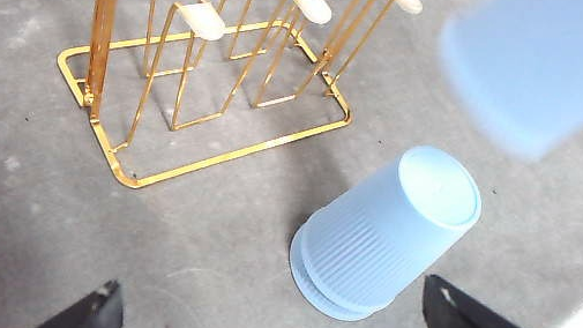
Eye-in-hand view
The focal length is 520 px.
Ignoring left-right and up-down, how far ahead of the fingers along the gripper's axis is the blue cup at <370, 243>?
174 mm
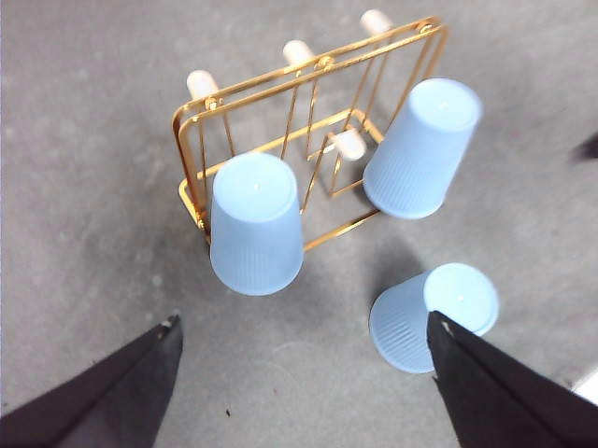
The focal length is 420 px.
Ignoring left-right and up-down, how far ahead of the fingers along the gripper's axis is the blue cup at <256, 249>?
169 mm
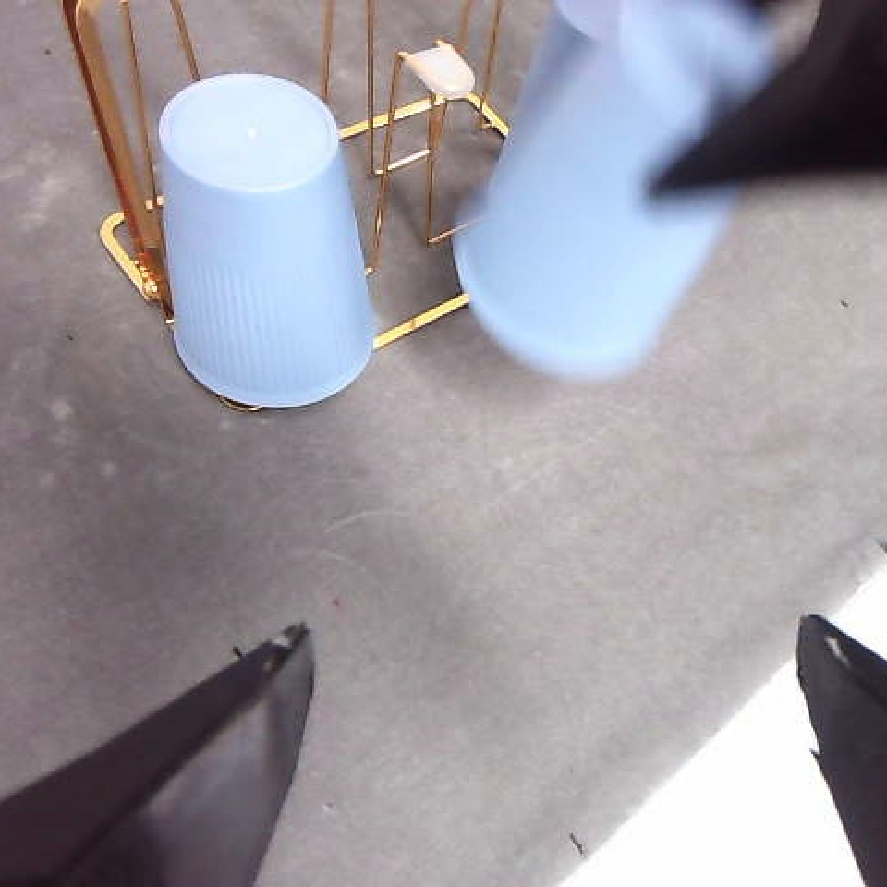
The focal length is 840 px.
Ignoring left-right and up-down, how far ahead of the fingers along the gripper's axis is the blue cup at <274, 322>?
200 mm
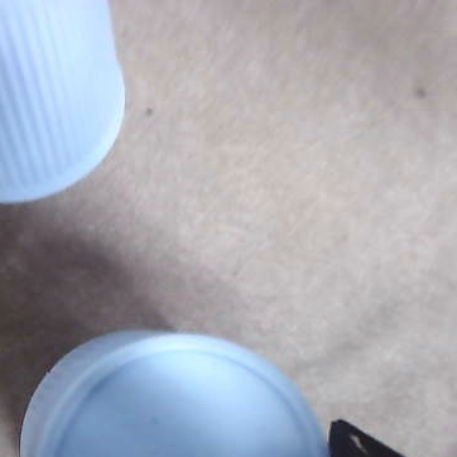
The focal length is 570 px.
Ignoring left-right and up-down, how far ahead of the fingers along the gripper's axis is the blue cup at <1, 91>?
56 mm
